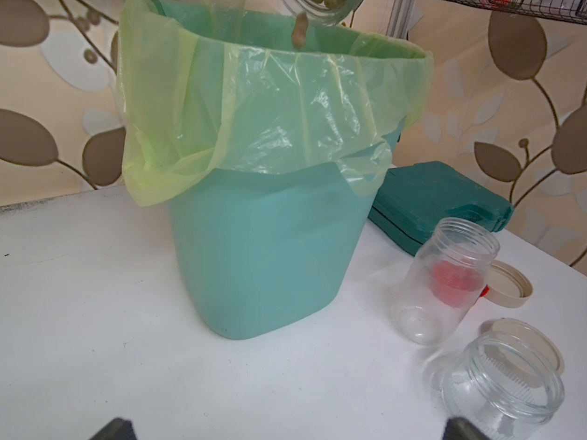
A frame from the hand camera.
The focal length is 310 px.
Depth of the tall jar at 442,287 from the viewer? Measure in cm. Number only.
32.2
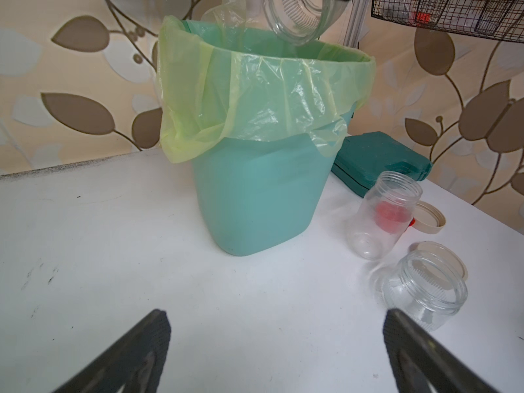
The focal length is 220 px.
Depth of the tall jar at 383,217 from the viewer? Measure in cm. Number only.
32.4
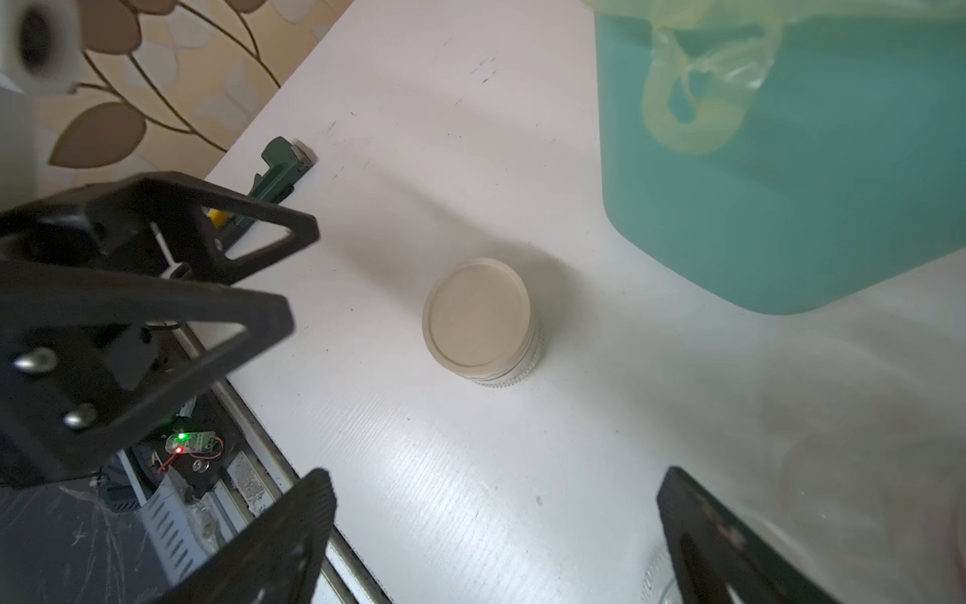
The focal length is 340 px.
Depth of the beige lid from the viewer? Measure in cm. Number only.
22.8
